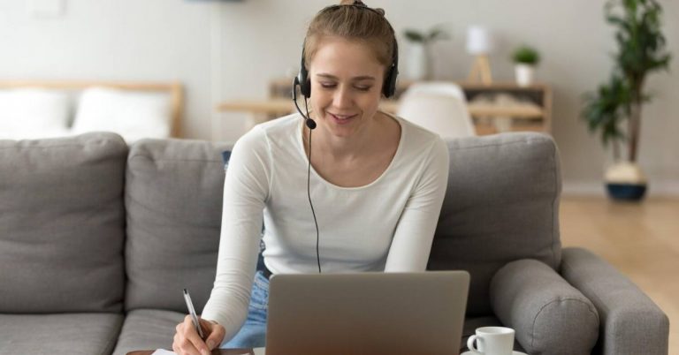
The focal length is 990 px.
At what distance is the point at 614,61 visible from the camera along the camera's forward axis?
7383 millimetres

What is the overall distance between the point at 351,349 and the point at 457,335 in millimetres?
185

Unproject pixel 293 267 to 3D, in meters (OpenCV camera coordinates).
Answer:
(-0.11, 0.20, 2.26)

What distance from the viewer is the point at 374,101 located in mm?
2072

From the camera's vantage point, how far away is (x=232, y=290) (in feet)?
6.50

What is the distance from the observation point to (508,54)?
24.5 ft

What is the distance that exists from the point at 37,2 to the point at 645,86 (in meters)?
4.58

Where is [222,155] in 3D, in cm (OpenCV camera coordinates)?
(-30, -5, 252)

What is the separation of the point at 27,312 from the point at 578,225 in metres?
4.10

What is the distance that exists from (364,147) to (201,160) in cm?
51

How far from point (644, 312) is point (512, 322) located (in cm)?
31

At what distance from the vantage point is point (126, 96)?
7.23 meters

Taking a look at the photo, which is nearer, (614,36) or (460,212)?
(460,212)

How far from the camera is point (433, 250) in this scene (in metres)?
2.52

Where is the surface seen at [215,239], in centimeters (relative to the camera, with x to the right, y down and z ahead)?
(-31, 16, 251)

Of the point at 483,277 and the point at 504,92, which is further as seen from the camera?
the point at 504,92

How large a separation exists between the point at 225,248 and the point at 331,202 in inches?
10.9

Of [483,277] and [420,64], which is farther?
[420,64]

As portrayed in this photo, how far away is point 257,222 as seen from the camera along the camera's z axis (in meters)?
2.09

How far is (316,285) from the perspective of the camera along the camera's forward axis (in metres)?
1.65

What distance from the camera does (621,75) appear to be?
7.19 metres
